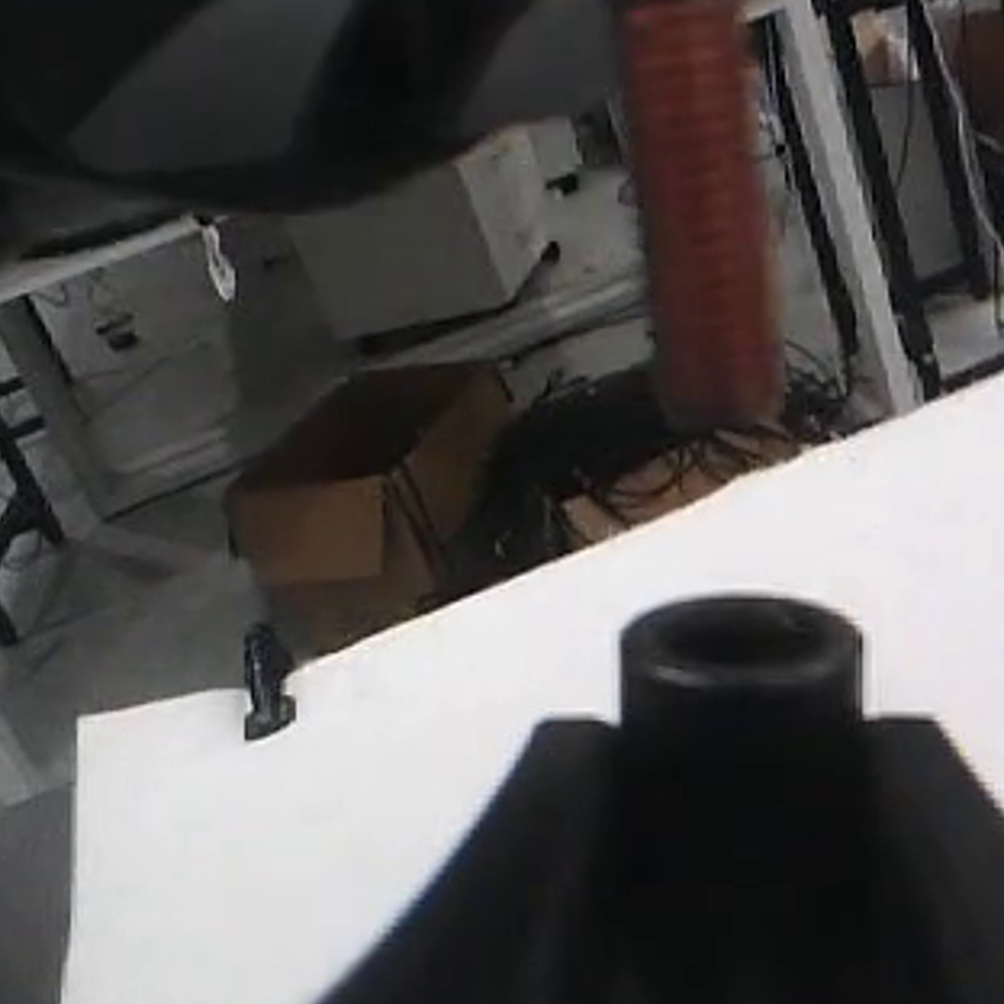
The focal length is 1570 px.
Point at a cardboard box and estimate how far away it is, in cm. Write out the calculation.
Pixel: (352, 506)
Edges: (271, 596), (503, 387)
Size in the image = sqrt((503 - 271)^2 + (596 - 387)^2) = 312 px
True size ≈ 44.3 cm
Depth = focal length * true size / size in the image = 1570 * 44.3 / 312 = 222.9 cm
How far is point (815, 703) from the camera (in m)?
0.104
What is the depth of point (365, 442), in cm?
231.5
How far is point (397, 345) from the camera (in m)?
3.143
